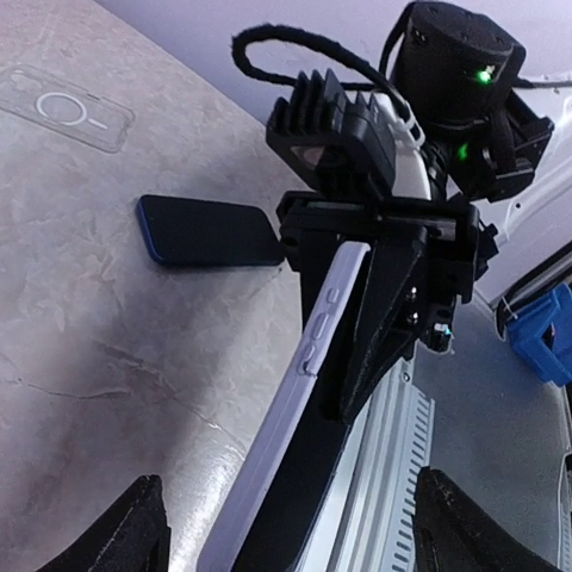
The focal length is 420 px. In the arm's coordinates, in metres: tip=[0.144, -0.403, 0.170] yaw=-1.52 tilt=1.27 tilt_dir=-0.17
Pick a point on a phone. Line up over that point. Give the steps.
Phone: at (192, 232)
Where the gripper would land: (228, 515)
Offset right in the image ~ 0.006 m, after correcting for the viewing angle (in raw pixels, the point is left of the landing spot)
Offset up in the image ~ 0.251 m
Image right, in the arm's axes = (cos(yaw), sin(yaw)) = (cos(-1.52), sin(-1.52)) = (0.051, -0.999)
Image up, in the arm's axes = (-sin(yaw), cos(yaw)) = (0.999, 0.051)
Move = offset right * image right + offset up * image up = 0.006 * (0.051, -0.999) + 0.251 * (0.999, 0.051) = (0.251, 0.007) m
Goal = tip + move = (0.144, -0.403) + (0.251, 0.007) = (0.395, -0.396) m
Length of the move = sqrt(0.251**2 + 0.007**2) = 0.251 m
Lined up already (within 0.02 m)? 0.251 >= 0.02, so no
